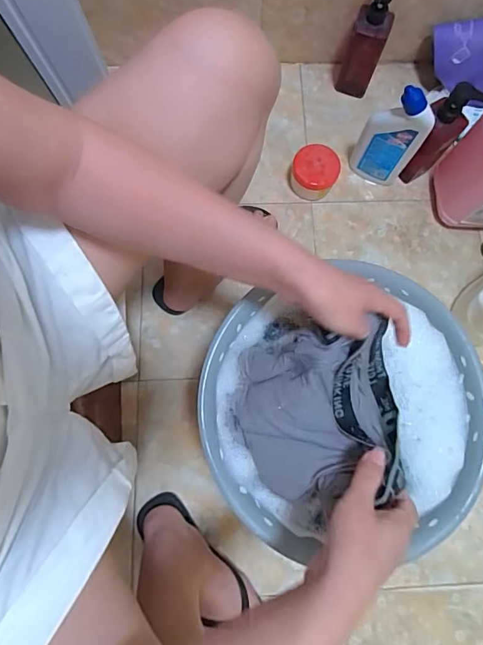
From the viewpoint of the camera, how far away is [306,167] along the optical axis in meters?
0.629

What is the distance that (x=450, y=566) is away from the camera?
25.08 inches

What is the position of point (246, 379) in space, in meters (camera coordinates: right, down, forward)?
(0.008, 0.053, 0.489)

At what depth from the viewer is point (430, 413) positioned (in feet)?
1.556

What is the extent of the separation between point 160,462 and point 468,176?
0.596 m

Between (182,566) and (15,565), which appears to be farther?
(182,566)

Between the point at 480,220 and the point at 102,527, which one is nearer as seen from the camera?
the point at 102,527

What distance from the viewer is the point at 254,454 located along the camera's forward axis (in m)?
0.469

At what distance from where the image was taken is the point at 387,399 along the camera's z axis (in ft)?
1.499

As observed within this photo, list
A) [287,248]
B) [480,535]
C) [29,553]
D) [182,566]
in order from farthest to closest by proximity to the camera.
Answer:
1. [480,535]
2. [182,566]
3. [29,553]
4. [287,248]

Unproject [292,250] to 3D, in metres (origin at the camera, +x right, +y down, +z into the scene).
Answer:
(0.041, -0.059, 0.332)

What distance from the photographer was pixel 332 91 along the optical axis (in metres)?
0.674

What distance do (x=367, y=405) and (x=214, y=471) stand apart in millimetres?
163

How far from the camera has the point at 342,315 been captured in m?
0.355

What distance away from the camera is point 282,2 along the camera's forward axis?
54.3 cm

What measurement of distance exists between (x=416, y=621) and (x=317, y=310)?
504 millimetres

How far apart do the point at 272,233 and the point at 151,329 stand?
0.387 m

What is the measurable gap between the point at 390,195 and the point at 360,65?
205mm

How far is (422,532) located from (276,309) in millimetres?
250

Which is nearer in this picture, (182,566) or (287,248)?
(287,248)

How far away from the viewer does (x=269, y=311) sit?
1.590 ft

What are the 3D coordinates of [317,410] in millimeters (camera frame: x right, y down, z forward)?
(75, 77, 440)

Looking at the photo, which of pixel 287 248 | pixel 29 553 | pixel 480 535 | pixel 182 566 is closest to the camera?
pixel 287 248
